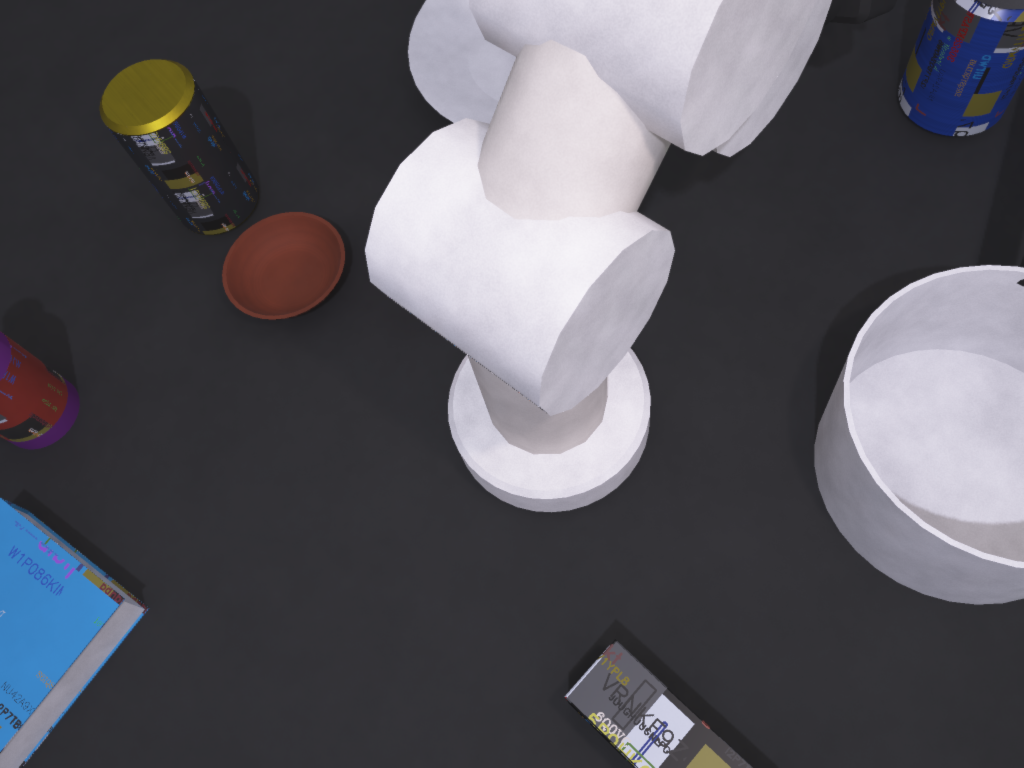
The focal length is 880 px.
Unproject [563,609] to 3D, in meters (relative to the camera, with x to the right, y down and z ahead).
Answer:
(0.031, 0.136, 0.527)

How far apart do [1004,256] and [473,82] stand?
413mm

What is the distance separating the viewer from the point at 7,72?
0.786 metres

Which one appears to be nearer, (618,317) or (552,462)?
(618,317)

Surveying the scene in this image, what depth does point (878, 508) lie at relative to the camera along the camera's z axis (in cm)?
45.6

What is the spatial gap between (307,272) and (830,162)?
0.393 m

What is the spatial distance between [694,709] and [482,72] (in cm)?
50.5

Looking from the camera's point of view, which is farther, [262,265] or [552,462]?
[262,265]

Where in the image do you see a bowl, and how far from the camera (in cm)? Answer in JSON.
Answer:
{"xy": [283, 265], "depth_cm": 65.5}

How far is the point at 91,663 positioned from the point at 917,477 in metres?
0.517

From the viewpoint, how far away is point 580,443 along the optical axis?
0.532 metres

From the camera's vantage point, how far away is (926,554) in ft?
1.482

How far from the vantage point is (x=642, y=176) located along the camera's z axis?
0.366 metres

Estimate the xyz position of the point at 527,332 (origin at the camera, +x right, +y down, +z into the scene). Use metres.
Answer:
(0.006, -0.021, 0.359)

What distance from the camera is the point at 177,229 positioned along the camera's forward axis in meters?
0.687

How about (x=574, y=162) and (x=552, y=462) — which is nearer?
(x=574, y=162)

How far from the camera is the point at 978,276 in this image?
48.9 cm

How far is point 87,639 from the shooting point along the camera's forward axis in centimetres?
52.3
